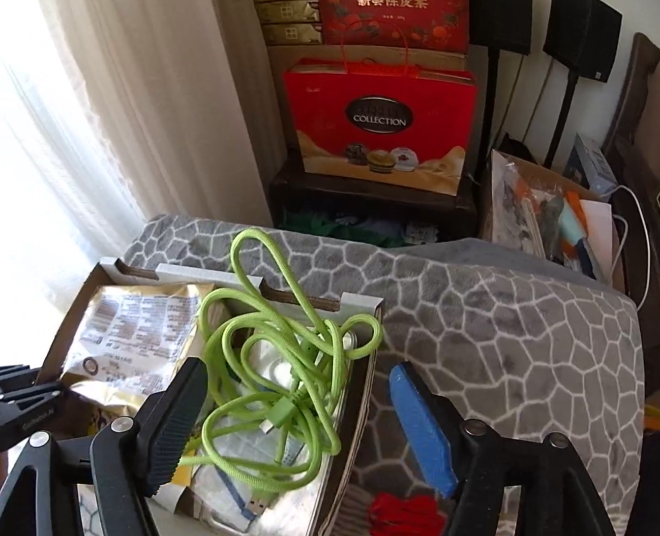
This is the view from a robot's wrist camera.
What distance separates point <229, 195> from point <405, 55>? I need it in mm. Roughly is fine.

423 mm

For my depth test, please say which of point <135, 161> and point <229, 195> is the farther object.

Point <229, 195>

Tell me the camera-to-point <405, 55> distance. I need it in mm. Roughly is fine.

460 mm

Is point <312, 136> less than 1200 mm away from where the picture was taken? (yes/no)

Yes

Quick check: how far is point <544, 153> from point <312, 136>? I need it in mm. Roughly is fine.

751 mm

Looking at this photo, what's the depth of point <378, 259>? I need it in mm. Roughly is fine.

281 mm

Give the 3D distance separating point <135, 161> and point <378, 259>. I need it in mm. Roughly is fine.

310 mm

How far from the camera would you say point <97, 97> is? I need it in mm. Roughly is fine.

231 mm

